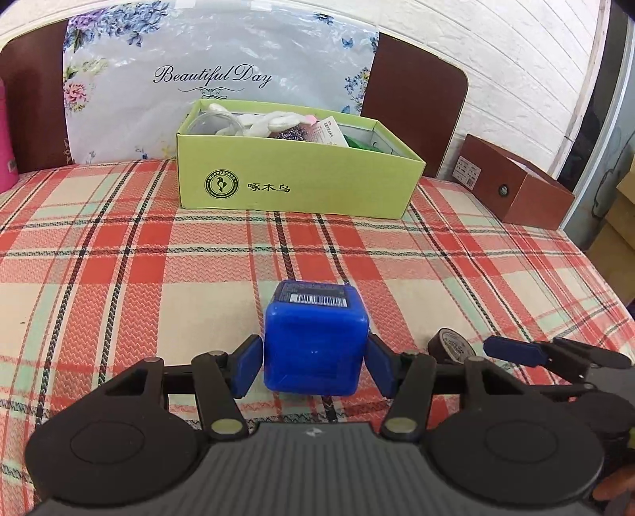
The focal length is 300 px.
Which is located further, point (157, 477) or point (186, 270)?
point (186, 270)

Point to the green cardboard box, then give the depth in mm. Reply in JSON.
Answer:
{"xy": [294, 183], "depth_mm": 308}

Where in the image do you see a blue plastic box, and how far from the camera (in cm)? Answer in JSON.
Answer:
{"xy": [316, 343], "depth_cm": 14.0}

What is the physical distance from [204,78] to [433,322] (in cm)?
42.5

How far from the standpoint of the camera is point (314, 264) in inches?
10.97

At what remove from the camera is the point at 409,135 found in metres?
0.48

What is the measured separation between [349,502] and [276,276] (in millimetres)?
224

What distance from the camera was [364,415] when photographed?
179 mm

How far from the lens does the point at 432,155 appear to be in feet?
1.72

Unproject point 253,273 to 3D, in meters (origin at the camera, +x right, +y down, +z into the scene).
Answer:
(-0.052, 0.005, 0.254)

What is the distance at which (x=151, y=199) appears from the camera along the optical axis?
0.981ft

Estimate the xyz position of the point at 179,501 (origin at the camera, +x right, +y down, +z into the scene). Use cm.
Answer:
(-2.3, 4.0, 3.5)

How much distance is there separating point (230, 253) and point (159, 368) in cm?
18.9

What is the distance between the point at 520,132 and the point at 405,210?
515mm

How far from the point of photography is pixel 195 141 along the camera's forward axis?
0.25 m

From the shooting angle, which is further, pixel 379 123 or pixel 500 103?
pixel 500 103

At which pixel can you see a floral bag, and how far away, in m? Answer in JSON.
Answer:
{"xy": [222, 79], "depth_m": 0.345}

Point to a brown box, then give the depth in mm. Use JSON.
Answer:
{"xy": [516, 191], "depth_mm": 424}

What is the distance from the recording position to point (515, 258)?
0.39 metres

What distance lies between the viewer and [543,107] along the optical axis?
0.50 metres

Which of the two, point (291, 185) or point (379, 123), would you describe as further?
point (379, 123)
